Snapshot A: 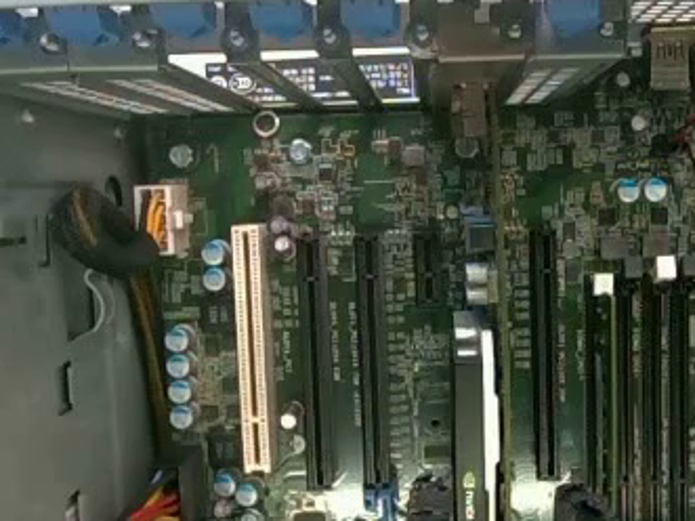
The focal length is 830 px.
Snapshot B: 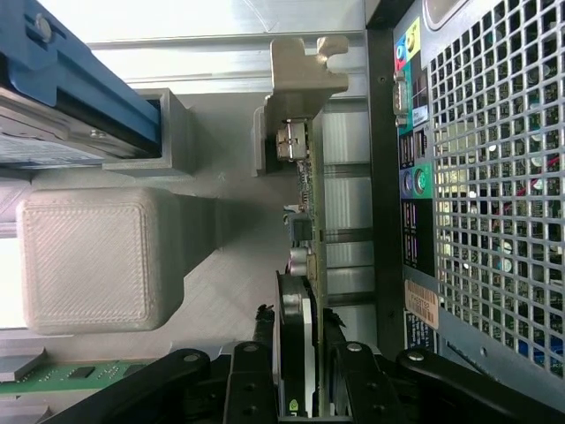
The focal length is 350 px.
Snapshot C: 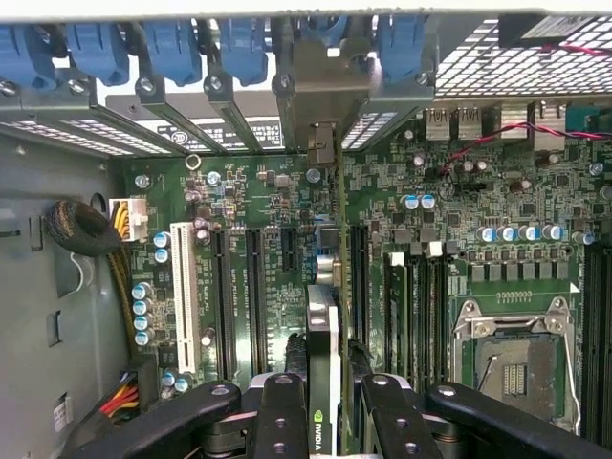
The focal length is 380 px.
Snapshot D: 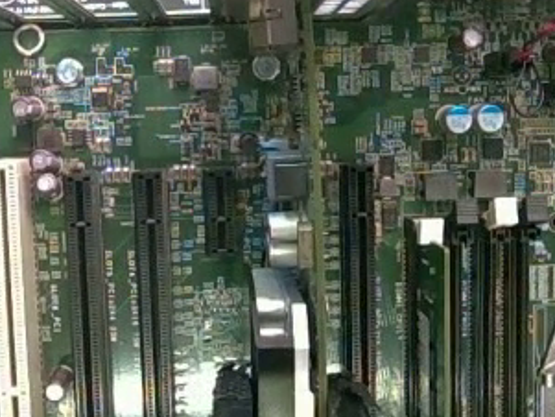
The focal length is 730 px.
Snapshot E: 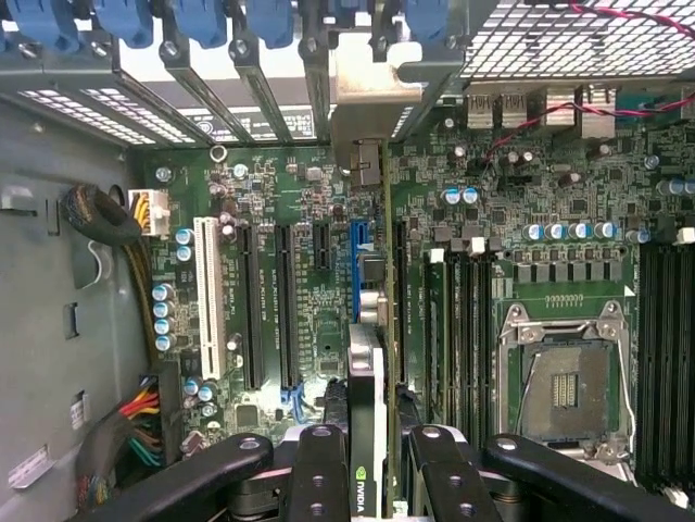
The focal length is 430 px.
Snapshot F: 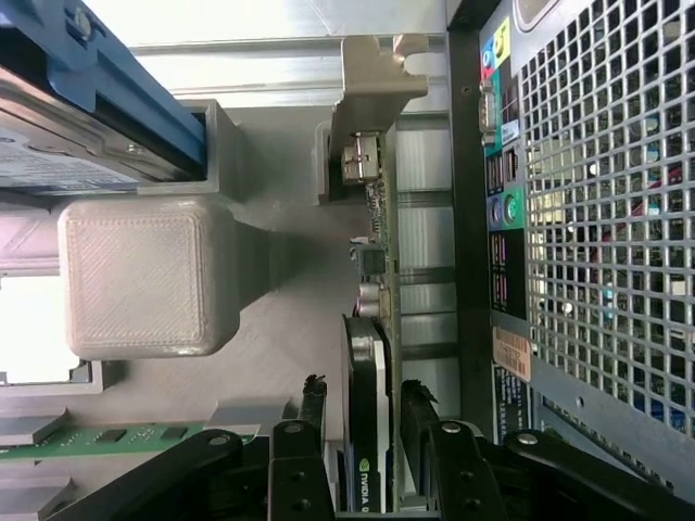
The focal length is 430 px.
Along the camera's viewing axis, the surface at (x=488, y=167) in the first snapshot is 28.2 centimeters out.
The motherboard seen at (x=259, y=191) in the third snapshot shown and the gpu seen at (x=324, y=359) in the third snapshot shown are 11.6 centimeters apart.
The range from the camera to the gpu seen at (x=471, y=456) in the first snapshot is 22.7 centimeters.
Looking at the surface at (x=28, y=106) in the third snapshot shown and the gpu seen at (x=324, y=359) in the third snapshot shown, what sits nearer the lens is the surface at (x=28, y=106) in the third snapshot shown.
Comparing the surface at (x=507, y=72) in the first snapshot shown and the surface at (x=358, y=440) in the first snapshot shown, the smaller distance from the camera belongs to the surface at (x=507, y=72) in the first snapshot shown.
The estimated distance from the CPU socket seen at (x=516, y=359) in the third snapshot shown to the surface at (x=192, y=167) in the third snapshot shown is 22.8 centimeters.
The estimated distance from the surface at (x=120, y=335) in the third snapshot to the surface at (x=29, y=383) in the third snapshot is 7.0 centimeters.
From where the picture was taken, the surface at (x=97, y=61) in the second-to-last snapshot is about 12.2 centimeters away.
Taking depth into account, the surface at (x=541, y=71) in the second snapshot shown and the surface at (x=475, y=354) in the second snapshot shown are 10.1 centimeters apart.
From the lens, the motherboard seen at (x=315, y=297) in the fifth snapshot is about 23.8 centimeters away.
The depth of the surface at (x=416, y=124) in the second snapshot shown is 17.2 centimeters.
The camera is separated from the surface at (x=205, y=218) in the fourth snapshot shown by 21.8 centimeters.
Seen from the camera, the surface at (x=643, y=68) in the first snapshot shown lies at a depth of 27.6 centimeters.
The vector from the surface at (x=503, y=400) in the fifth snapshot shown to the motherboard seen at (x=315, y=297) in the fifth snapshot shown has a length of 12.3 centimeters.
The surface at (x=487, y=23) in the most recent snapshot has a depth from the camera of 19.0 centimeters.
